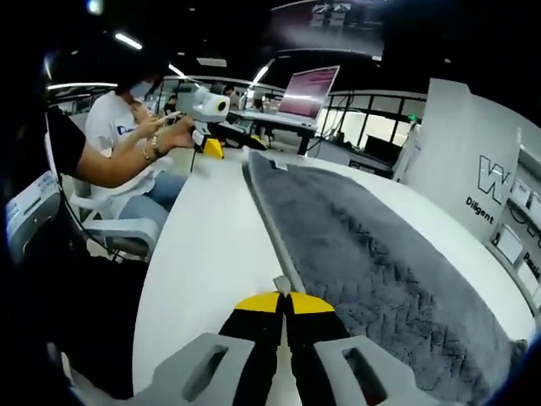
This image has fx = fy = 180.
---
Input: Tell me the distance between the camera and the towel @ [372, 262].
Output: roughly 0.183 metres
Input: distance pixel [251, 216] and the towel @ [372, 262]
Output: roughly 0.158 metres
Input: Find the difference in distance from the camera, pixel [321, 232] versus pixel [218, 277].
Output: roughly 0.088 metres
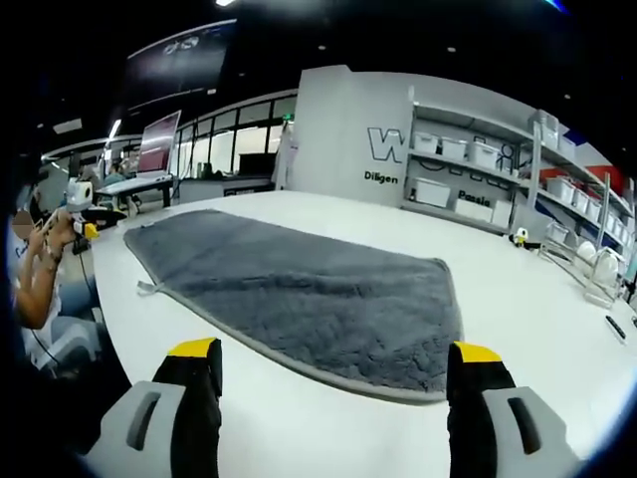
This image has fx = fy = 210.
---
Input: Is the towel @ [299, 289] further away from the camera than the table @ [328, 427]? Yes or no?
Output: yes
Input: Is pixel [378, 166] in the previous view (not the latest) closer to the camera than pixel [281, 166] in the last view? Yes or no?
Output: yes
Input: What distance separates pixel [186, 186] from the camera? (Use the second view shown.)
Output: roughly 2.412 metres
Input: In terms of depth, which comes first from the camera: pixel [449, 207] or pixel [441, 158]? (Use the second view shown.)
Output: pixel [441, 158]
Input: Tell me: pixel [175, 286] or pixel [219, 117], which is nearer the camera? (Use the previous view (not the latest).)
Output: pixel [175, 286]
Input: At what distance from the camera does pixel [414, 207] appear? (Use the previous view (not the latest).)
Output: roughly 0.508 metres
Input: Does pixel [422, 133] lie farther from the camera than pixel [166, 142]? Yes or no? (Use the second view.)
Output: yes
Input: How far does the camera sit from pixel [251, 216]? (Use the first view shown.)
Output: roughly 0.223 metres
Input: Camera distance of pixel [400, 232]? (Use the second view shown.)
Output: roughly 0.609 metres
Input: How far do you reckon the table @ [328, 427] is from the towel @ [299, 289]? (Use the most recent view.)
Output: roughly 0.173 metres
